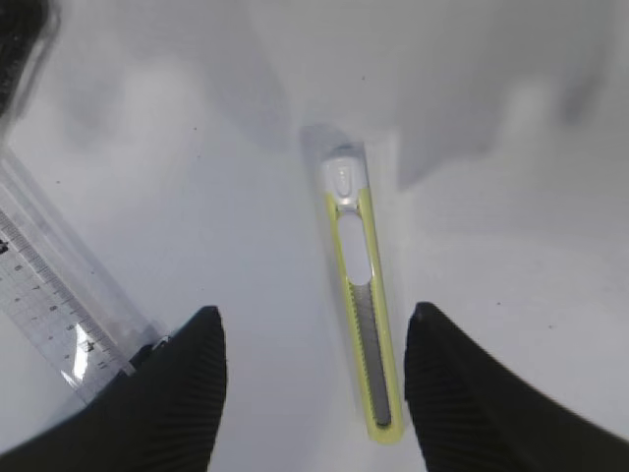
The slim yellow-green utility knife at (346,182) has a depth from the camera of sixteen centimetres.
In the gripper's frame, the slim yellow-green utility knife at (346,182) sits relative to its pointing line, up or down, at two centimetres up.
From the hand's current position, the slim yellow-green utility knife at (346,182) is to the right.
